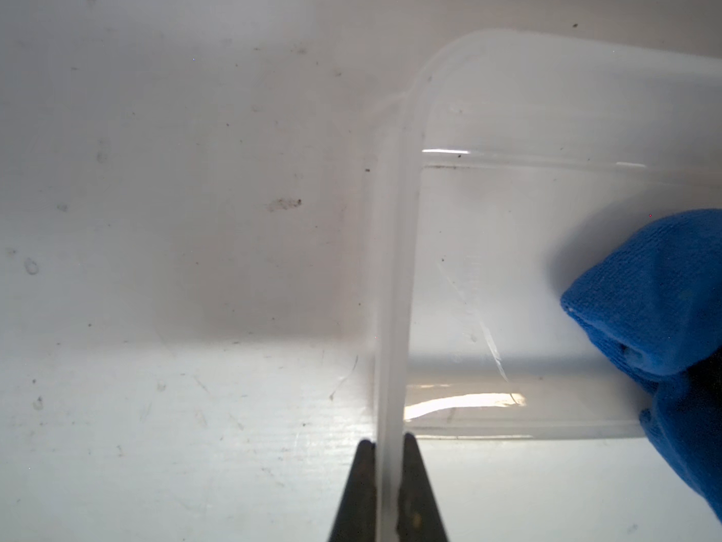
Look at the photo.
In the real scene, the surface at x=74, y=515 and the surface at x=88, y=129 are separated by 5.5 inches, point to point.
The surface at x=286, y=275 is at a depth of 5.4 inches.
The distance from the camera to the surface at x=284, y=303 is 5.5 inches.
From the surface at x=286, y=275 to the surface at x=22, y=9 it is 4.9 inches.
The estimated depth of the surface at x=39, y=341 from the camera is 5.4 inches.
